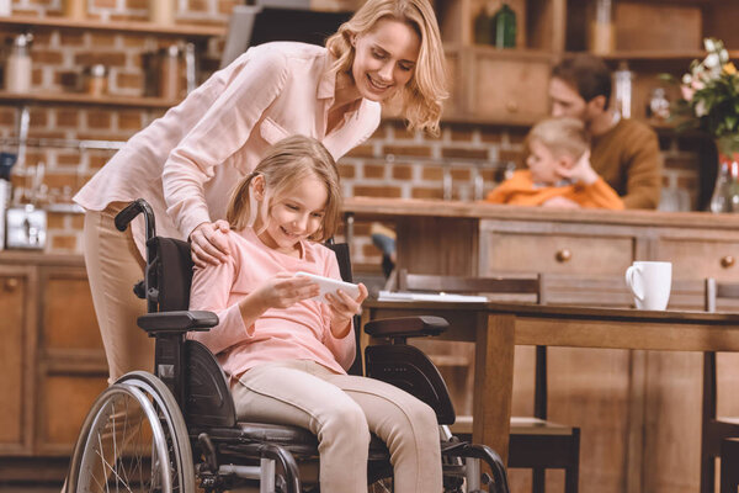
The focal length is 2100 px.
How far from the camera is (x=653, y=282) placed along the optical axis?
14.3 feet

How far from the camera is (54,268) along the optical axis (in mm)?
7597

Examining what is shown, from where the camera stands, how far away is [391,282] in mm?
6494

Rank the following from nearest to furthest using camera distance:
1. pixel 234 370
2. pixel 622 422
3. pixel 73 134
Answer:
pixel 234 370 → pixel 622 422 → pixel 73 134

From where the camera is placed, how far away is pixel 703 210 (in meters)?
9.39

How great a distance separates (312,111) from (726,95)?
3337mm

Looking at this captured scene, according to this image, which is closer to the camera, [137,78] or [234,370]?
[234,370]

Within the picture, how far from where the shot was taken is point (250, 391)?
138 inches

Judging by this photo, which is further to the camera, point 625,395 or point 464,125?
point 464,125

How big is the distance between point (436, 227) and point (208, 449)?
373 cm

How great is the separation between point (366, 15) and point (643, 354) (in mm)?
2720

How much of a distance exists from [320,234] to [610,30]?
205 inches

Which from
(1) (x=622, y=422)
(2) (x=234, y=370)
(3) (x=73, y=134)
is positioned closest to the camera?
(2) (x=234, y=370)

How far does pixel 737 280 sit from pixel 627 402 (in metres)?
0.75

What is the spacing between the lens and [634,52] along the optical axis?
902 cm

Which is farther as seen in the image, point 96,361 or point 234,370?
point 96,361

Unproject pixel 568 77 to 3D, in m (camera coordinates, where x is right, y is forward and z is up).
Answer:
(0.75, 7.91, 0.64)

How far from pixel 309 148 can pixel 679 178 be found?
5840mm

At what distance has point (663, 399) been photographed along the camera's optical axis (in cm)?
657

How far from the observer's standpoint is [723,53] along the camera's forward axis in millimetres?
7307

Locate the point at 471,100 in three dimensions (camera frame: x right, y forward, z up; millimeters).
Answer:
(423, 8740, 608)

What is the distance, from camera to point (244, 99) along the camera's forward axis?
4.03 metres

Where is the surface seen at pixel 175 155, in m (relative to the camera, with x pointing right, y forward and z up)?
(-0.37, 3.99, 0.17)
